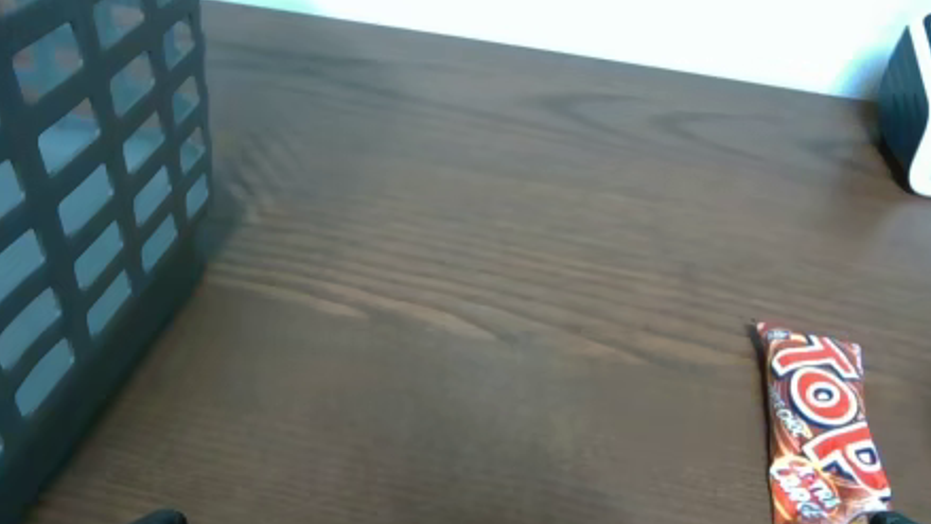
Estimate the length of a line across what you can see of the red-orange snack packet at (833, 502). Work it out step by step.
Real span ≈ 4.2 cm
Edge pixels: (776, 508), (887, 498)
Apparent span = √((887 - 776)² + (508 - 498)²) = 111 px
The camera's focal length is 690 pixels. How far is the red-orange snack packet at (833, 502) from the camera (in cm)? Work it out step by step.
Depth = focal length × real span / apparent span = 690 × 4.2 / 111 = 26.1 cm
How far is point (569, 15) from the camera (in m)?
0.562
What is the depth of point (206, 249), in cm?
35.0
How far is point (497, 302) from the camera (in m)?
0.343
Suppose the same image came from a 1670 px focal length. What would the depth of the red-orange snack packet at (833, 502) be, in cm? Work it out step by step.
Depth = focal length × real span / apparent span = 1670 × 4.2 / 111 = 63.2 cm
